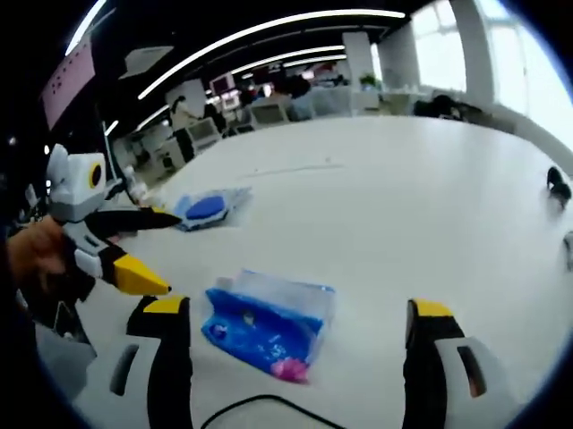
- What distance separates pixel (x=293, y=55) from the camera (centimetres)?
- Around 401.5 cm.
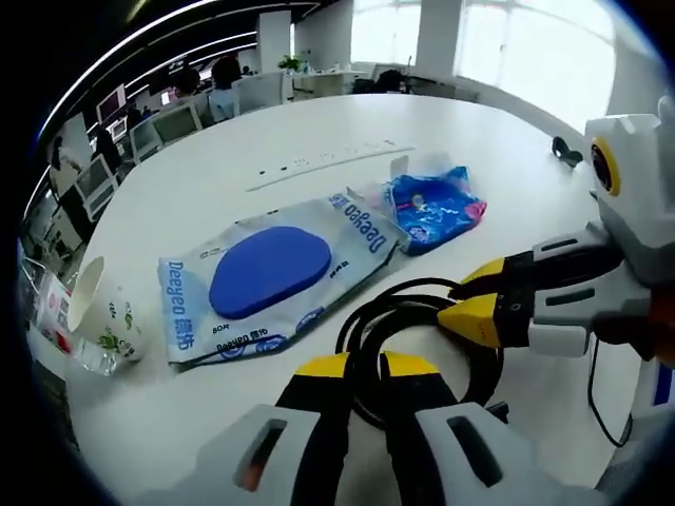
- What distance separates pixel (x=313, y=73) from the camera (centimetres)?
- Around 218.2 cm.
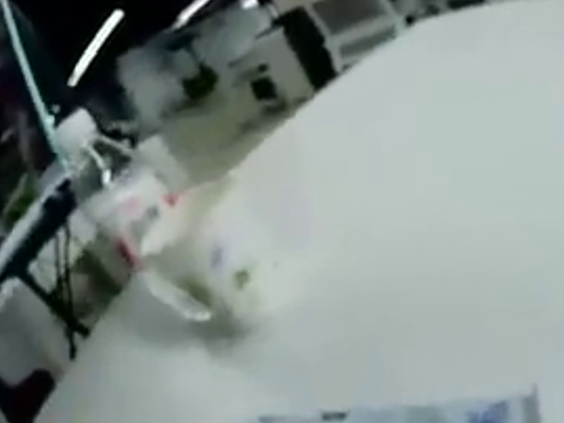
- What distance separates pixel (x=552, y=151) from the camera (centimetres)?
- Around 25.0 cm.
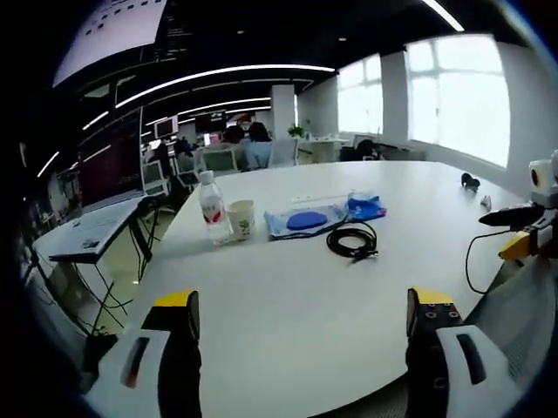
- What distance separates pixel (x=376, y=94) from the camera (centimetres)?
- Around 287.0 cm.
